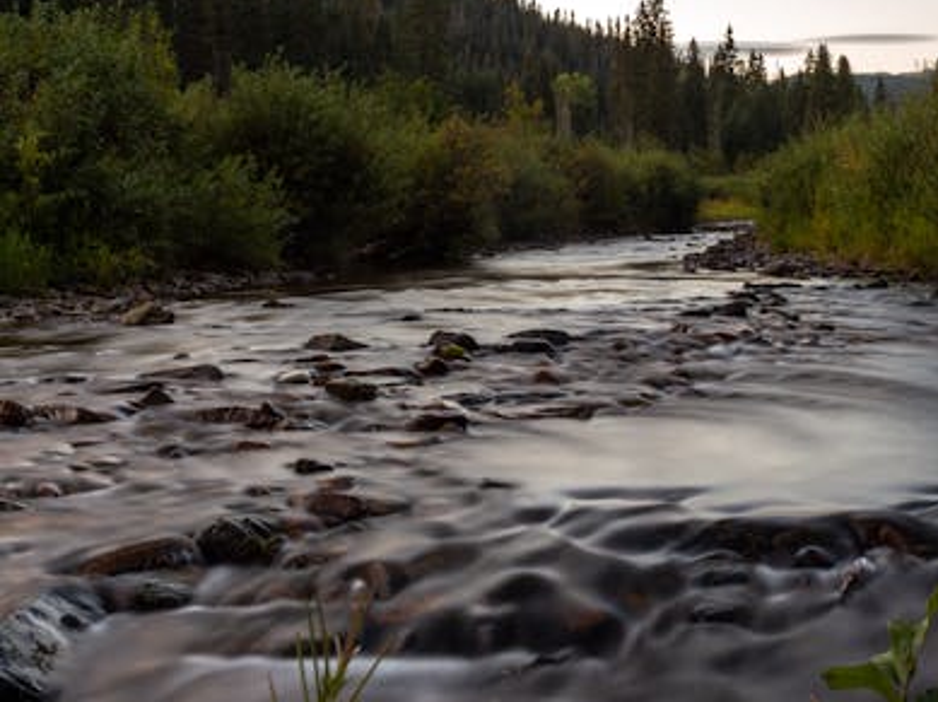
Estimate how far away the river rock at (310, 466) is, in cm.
433.2
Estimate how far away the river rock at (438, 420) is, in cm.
515.2
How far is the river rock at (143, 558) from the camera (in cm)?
321.3
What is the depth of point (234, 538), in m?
3.289
